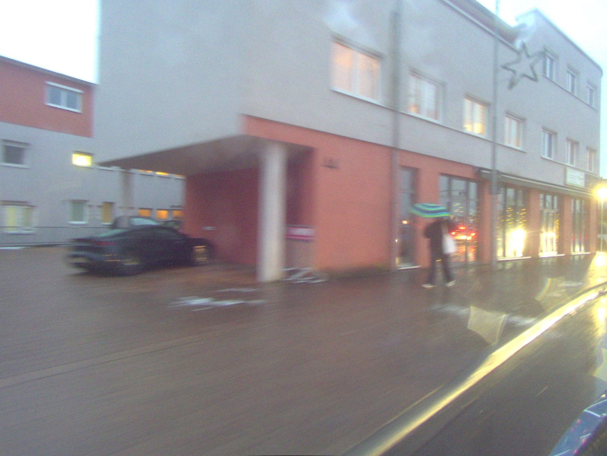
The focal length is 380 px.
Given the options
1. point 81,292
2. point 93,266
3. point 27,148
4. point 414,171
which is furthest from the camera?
point 27,148

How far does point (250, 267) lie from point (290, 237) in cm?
237

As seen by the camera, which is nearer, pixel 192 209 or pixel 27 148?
pixel 192 209

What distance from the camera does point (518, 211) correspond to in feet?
51.8

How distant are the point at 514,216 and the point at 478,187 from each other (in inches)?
143

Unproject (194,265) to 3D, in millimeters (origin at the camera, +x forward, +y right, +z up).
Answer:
(11166, -3274, -1082)

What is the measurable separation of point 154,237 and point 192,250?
4.09 ft

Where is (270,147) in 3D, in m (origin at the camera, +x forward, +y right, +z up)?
(8.19, -0.73, 1.69)

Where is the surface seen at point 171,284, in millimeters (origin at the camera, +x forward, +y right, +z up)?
(7787, -2762, -1125)

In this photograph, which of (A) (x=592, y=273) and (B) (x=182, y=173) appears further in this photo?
(B) (x=182, y=173)

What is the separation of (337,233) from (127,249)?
17.0ft

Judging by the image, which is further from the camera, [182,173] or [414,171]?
[182,173]

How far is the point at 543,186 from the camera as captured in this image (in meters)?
16.2

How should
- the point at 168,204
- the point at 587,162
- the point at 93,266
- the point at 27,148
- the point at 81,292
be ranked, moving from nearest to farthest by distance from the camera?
the point at 81,292
the point at 93,266
the point at 587,162
the point at 27,148
the point at 168,204

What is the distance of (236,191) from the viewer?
12429mm

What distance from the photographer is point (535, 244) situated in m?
16.4

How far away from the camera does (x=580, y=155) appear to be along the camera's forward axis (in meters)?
19.9

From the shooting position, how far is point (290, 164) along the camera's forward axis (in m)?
11.0

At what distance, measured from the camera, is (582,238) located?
20791 mm

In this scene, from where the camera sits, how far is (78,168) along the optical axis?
76.9 ft

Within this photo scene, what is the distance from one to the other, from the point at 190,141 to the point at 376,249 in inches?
212

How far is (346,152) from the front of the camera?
30.7 feet

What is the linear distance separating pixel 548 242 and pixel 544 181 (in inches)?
119
